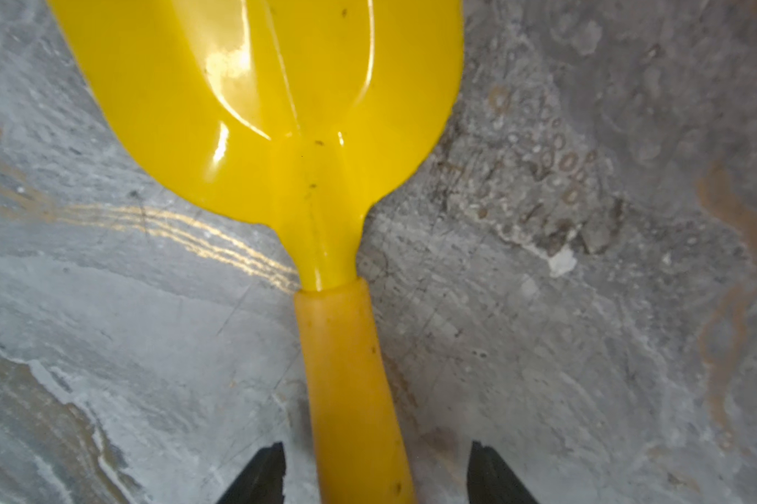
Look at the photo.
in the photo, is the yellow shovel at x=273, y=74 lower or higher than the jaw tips higher
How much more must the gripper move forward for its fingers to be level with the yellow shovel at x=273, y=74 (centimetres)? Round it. around 2 cm
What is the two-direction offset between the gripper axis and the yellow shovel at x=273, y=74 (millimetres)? 22 mm to the left and 85 mm up
